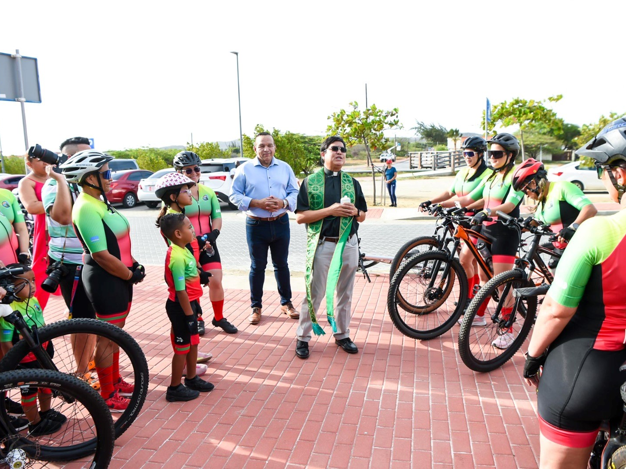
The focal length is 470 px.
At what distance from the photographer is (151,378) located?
419cm

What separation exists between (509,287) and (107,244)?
3264mm

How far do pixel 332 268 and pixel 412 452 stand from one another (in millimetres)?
1799

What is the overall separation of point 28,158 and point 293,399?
11.5 feet

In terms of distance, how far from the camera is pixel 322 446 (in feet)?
10.1

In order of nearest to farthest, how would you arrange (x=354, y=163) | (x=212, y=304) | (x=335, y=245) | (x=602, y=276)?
1. (x=602, y=276)
2. (x=335, y=245)
3. (x=212, y=304)
4. (x=354, y=163)

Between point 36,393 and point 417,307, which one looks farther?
point 417,307

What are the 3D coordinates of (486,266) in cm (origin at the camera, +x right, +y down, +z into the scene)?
(186, 34, 496)

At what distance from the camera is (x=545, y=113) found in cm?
2292

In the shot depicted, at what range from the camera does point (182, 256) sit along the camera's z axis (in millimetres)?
3581

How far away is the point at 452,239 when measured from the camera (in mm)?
4891

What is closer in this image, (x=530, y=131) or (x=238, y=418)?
(x=238, y=418)

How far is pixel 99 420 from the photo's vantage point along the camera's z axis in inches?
101

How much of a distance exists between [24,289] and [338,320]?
266cm

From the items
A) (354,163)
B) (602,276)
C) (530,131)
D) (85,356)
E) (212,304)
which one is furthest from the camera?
(354,163)

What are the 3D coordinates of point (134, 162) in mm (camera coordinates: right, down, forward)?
(-8984, -3648, 23925)

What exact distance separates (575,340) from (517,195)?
10.2 ft

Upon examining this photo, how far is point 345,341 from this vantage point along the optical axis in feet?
15.2

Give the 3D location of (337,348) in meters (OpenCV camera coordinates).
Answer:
(0.25, 1.15, 4.71)

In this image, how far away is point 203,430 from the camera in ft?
10.9

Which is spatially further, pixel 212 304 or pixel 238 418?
pixel 212 304

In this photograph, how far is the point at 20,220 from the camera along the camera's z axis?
167 inches

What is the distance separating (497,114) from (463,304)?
811 inches
